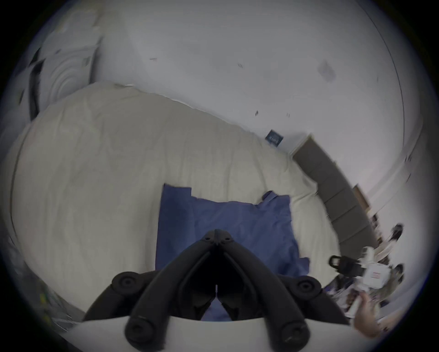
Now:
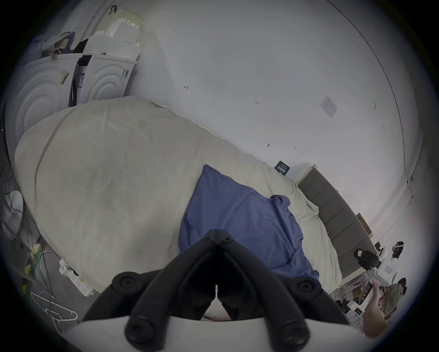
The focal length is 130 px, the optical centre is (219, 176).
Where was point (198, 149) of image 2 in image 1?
[164, 130]
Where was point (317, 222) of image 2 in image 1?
[316, 202]
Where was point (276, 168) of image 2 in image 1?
[267, 138]
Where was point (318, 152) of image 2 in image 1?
[315, 121]
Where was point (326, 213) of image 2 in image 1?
[326, 191]
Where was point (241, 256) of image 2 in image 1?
on the gripper
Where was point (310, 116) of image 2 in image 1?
[305, 80]
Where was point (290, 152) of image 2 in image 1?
[283, 120]
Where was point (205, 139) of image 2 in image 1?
[176, 115]
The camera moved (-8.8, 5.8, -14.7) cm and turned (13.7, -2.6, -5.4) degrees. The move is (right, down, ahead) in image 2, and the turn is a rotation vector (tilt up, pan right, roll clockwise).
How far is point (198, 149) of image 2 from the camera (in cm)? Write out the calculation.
Same point in image 1: (164, 130)
Lens distortion: too large to triangulate
Depth by eye ≈ 70.8 cm
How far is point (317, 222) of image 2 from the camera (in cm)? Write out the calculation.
Same point in image 1: (316, 202)
Lens distortion: too large to triangulate
Depth by eye ≈ 79.4 cm
